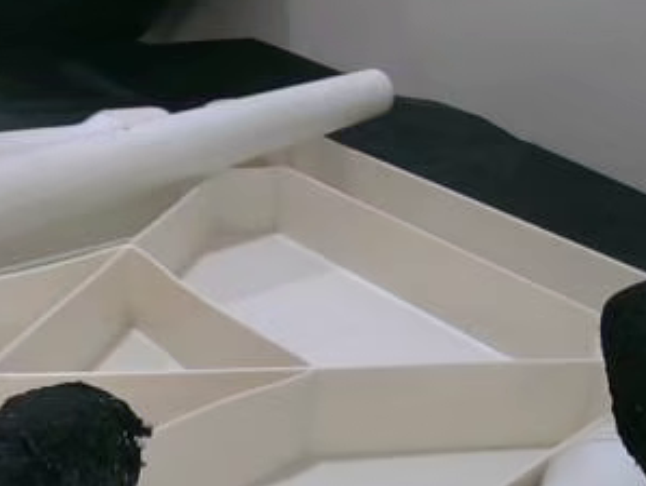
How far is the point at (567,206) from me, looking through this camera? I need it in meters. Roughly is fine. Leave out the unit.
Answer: 0.51
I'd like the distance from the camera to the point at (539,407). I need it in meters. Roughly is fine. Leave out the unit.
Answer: 0.28
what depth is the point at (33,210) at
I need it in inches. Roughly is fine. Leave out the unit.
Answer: 13
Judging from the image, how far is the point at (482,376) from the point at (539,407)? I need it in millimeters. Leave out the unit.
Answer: 25
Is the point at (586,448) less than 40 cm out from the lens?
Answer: yes
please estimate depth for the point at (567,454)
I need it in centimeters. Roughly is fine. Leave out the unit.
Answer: 23
